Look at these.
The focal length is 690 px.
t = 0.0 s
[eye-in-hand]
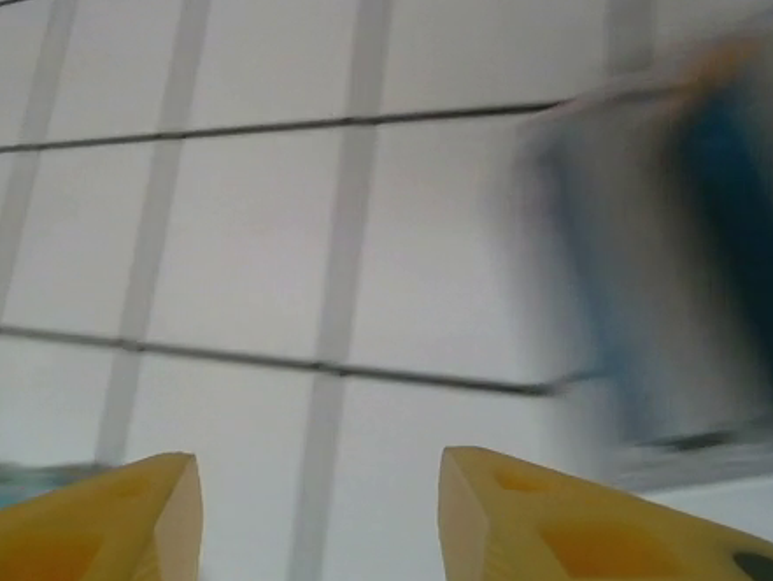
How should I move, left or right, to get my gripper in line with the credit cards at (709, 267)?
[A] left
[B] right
B

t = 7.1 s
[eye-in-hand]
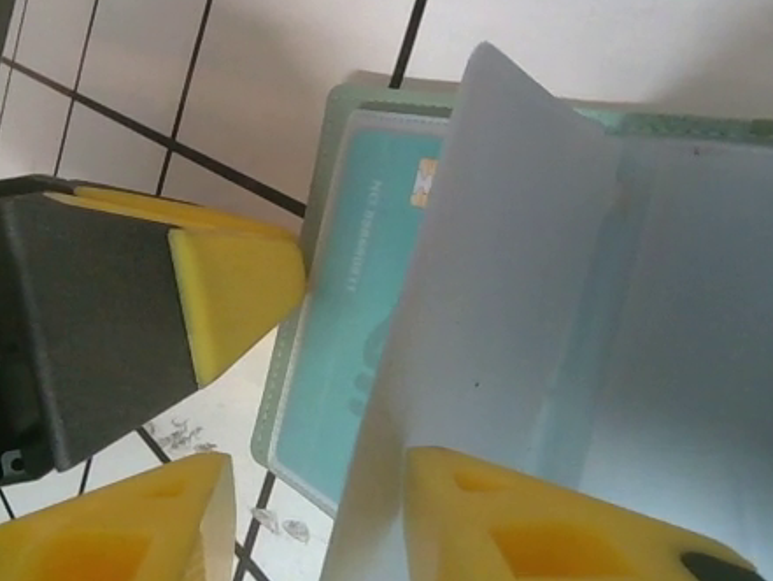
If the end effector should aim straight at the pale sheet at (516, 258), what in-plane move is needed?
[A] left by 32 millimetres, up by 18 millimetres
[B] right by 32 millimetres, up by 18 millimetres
B

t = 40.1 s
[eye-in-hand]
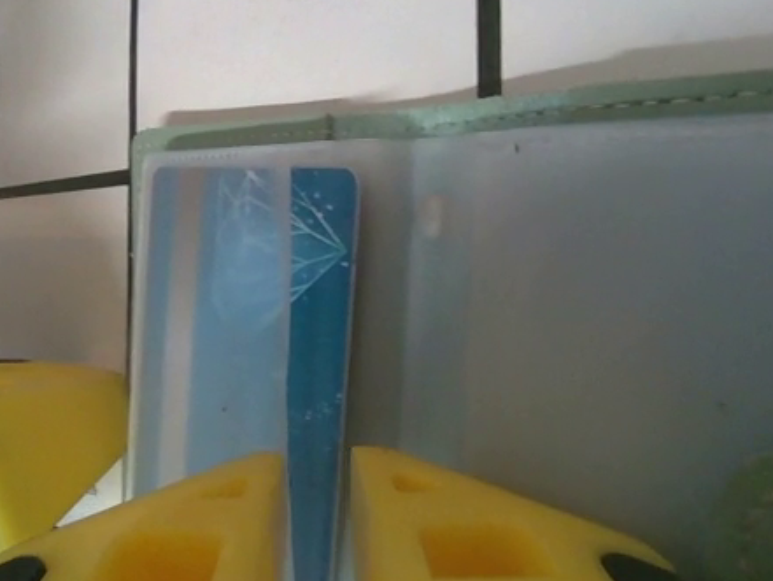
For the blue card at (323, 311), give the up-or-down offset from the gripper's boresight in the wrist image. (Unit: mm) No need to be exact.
up by 14 millimetres

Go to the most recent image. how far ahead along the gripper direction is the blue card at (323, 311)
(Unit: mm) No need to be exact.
21 millimetres

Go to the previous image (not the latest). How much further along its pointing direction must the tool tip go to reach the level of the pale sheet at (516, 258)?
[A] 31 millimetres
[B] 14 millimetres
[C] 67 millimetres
A

